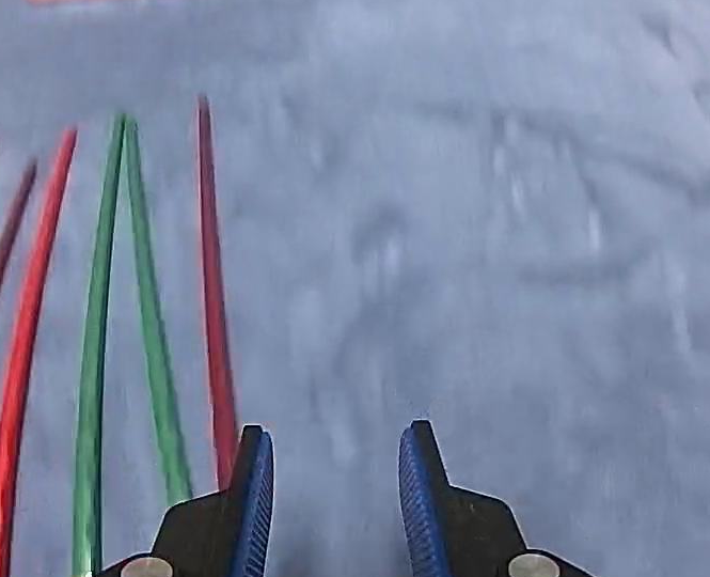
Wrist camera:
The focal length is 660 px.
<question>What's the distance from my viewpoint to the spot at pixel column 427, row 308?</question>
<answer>21.9 cm</answer>
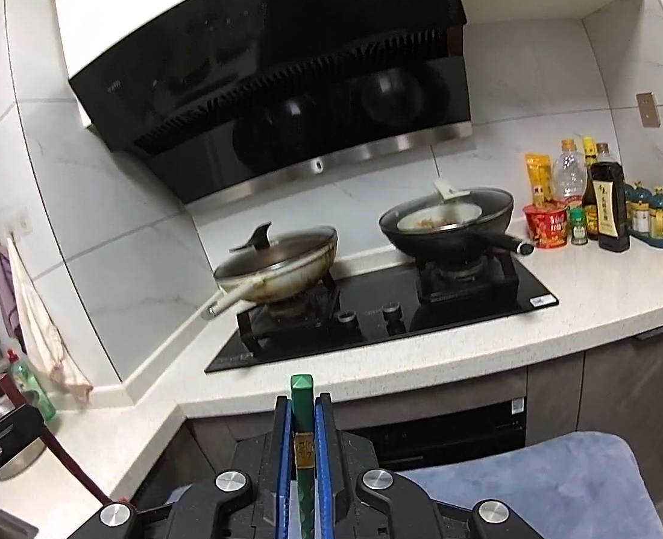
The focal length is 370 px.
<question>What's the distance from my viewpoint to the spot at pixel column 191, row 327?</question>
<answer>101.5 cm</answer>
